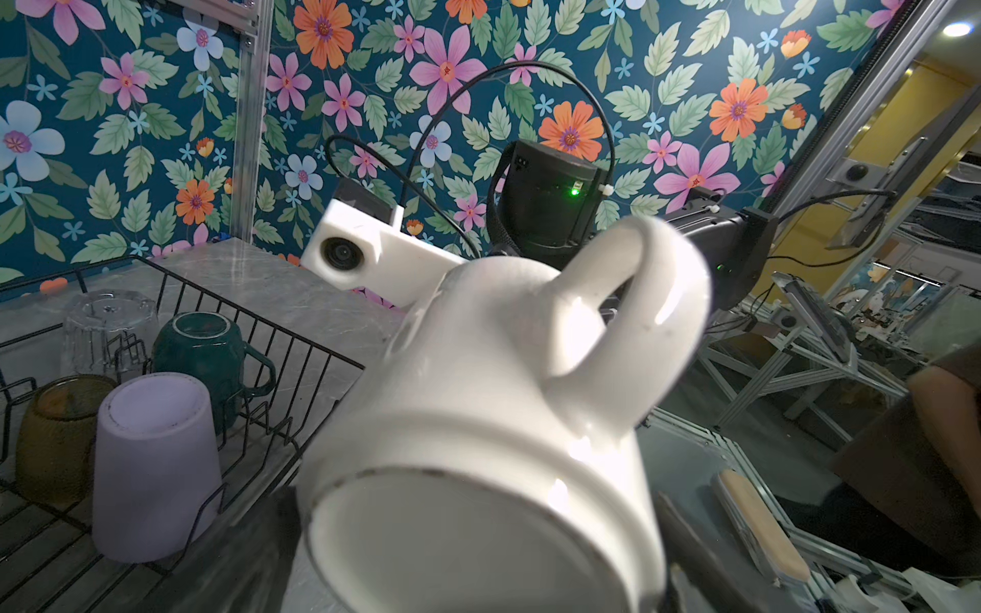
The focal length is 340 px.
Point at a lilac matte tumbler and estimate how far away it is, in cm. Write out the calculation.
Pixel: (158, 471)
Endpoints: (156, 559), (158, 373)
Span in pixels = √((158 - 156)² + (559 - 373)²) = 186 px
Real span ≈ 14.8 cm
Distance from the camera = focal length · real span / span in pixels = 340 · 14.8 / 186 = 27.1 cm
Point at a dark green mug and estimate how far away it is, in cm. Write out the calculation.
Pixel: (199, 348)
Endpoints: (169, 321), (245, 398)
Span in pixels = √((245 - 169)² + (398 - 321)²) = 108 px
Real span ≈ 10.8 cm
Distance from the camera = focal length · real span / span in pixels = 340 · 10.8 / 108 = 34.0 cm
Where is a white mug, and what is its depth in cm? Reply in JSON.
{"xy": [471, 484], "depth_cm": 5.8}
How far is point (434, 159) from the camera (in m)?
0.70
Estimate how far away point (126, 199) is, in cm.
56.5
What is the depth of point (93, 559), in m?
0.28
